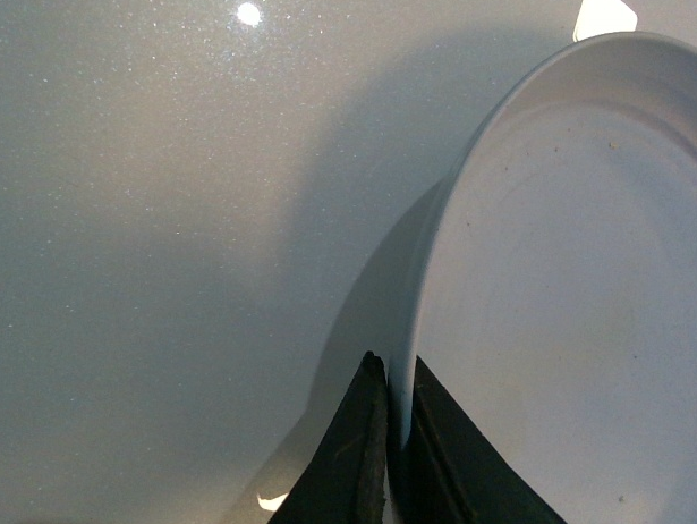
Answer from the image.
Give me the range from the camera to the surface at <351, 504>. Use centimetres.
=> It's 6.0 centimetres away.
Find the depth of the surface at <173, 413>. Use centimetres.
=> Close to 10.1 centimetres.
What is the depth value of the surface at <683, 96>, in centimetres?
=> Somewhere near 14.3 centimetres.
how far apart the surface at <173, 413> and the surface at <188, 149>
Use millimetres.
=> My estimate is 61 millimetres.
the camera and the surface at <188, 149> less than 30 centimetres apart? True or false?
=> True.
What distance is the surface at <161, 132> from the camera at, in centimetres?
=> 10.4 centimetres or so.
